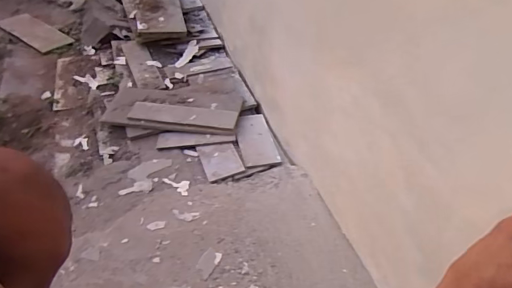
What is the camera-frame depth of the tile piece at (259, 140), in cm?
99.2
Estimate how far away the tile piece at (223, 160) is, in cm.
93.7
